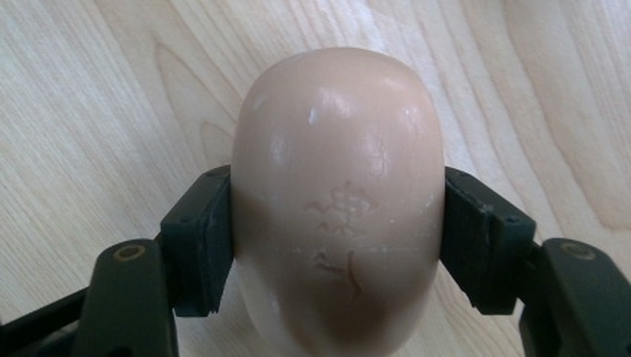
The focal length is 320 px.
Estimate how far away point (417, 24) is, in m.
0.112
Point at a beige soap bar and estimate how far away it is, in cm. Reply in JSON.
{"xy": [338, 167], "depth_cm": 7.6}
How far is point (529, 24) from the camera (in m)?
0.112
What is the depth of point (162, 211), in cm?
12.4
